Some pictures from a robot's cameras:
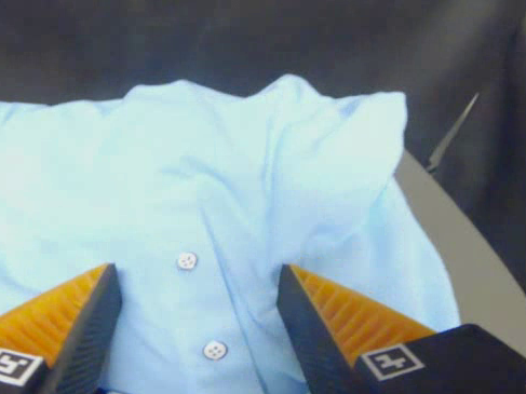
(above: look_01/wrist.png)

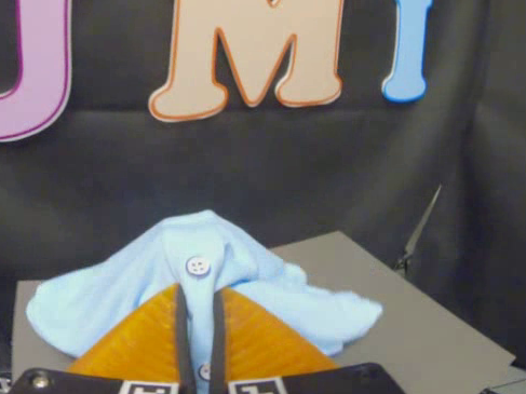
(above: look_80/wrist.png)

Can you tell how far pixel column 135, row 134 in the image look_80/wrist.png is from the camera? Roughly 46.1 cm.
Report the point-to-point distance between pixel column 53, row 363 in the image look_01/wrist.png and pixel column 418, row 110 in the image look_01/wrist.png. Somewhere around 76.9 cm.
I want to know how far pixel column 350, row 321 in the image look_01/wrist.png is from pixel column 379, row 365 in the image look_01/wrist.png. Best guess: 3.2 cm.
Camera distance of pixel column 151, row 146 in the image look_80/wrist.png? It's roughly 48.2 cm from the lens.
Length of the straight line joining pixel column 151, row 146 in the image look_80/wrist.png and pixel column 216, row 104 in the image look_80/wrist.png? Straight line: 11.6 cm.
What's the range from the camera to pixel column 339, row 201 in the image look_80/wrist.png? Depth: 73.3 cm.
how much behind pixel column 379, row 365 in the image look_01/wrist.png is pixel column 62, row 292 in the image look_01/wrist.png Pixel column 62, row 292 in the image look_01/wrist.png is 3.8 cm farther back.
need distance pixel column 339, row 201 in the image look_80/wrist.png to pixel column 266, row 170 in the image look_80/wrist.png It comes to 21.4 cm.
